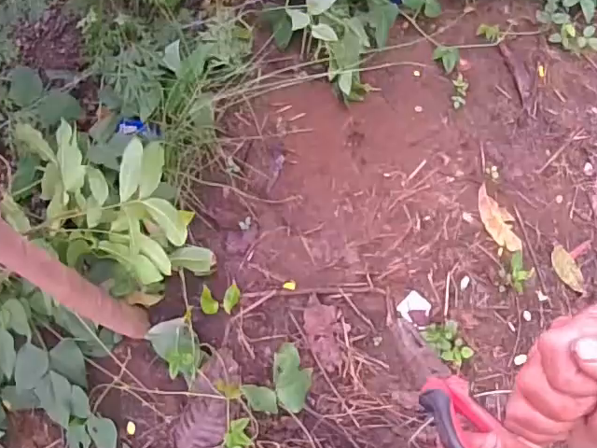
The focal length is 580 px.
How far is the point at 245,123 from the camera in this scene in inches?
55.01

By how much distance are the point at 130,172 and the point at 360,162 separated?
63.3 cm

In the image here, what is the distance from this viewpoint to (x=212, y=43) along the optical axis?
1.305 metres

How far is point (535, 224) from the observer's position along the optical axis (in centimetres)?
135.1

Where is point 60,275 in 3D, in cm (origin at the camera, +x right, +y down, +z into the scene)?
(-43.2, 8.0, 95.6)

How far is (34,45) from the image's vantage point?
4.615 feet

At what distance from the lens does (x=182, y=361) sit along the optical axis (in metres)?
1.161

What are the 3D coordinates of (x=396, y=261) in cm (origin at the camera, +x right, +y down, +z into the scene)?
(23.0, 8.7, 133.0)

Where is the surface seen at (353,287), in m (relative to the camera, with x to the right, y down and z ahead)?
(0.125, 0.145, 1.306)

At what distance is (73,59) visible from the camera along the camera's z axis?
4.581 ft

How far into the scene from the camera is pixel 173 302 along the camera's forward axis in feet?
4.065

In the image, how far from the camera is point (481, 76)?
145.9 centimetres

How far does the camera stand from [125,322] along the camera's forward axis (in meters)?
1.173

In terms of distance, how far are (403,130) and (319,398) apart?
26.43 inches
